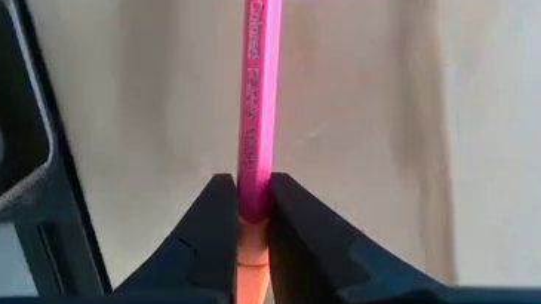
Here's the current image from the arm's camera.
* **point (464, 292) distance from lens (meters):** 0.040
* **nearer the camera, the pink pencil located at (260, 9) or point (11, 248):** pink pencil located at (260, 9)
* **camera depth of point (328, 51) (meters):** 0.115
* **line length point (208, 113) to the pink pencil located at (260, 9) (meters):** 0.035
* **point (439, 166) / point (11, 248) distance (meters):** 0.117
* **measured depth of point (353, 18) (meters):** 0.112
